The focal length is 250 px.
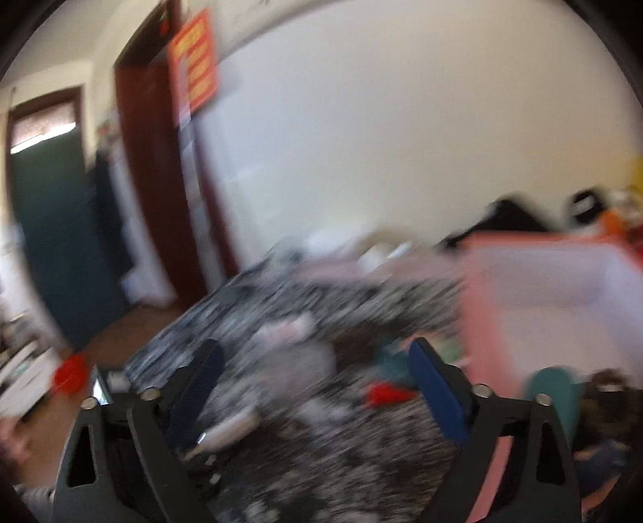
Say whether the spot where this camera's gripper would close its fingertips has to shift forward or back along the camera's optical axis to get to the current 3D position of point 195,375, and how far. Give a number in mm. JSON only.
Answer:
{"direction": "back", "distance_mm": 49}

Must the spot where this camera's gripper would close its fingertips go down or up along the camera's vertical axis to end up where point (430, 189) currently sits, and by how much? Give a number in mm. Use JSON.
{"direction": "up", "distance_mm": 248}

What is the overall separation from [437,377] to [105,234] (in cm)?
241.9

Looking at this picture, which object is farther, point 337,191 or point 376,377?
point 337,191

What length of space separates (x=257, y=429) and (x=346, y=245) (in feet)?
1.589

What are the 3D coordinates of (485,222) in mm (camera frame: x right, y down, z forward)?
(406, -123, 479)

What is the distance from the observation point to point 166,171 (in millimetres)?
1169

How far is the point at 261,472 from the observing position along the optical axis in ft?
0.613

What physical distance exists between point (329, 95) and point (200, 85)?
1.675 feet

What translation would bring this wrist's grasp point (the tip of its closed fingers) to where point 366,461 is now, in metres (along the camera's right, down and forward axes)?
(0.047, 0.142, 0.052)

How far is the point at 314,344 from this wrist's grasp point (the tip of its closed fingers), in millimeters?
240

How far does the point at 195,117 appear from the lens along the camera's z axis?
2.472ft

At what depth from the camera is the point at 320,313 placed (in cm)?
42.5

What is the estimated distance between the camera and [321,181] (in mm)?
672

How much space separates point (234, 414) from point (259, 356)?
11.0cm

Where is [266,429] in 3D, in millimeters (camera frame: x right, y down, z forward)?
(-57, 178, 237)

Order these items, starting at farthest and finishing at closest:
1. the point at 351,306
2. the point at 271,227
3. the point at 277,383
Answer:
the point at 271,227 > the point at 351,306 > the point at 277,383

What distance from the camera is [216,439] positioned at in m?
0.209

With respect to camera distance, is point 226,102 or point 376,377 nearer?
point 376,377

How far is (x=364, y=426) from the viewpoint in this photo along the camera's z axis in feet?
0.718

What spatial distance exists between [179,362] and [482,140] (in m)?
0.797

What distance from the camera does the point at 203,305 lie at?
0.563 metres

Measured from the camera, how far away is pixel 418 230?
60.9cm

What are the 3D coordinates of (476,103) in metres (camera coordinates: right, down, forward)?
(0.376, -0.399, 0.381)

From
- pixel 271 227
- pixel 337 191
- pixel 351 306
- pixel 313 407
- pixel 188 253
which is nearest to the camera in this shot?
pixel 313 407

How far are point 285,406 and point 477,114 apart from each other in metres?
0.690

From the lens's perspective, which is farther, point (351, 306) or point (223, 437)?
point (351, 306)
